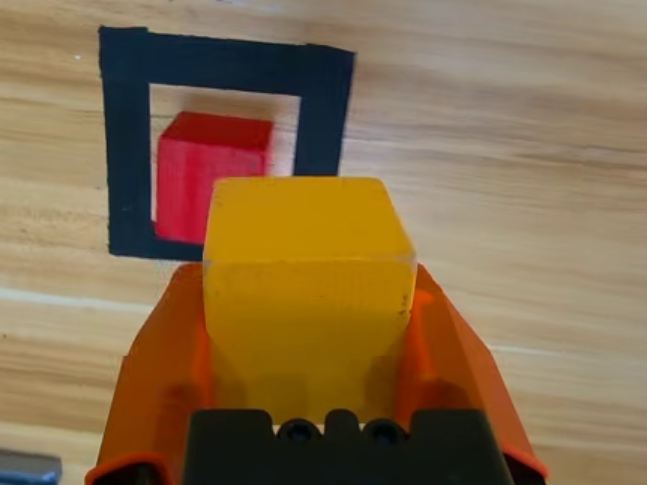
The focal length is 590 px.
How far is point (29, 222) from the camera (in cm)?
27.6
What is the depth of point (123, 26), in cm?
23.2
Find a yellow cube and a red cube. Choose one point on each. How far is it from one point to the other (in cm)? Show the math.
Yellow cube: pixel (309, 257), depth ≈ 11.1 cm
Red cube: pixel (203, 149), depth ≈ 20.7 cm
Difference in the image plane ≈ 4.8 cm
Depth difference = 20.7 − 11.1 = 9.6 cm
Straight-line distance = √(difference in the image plane² + depth difference²) = √(4.8² + 9.6²) = 10.7 cm
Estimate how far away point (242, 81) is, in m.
0.238
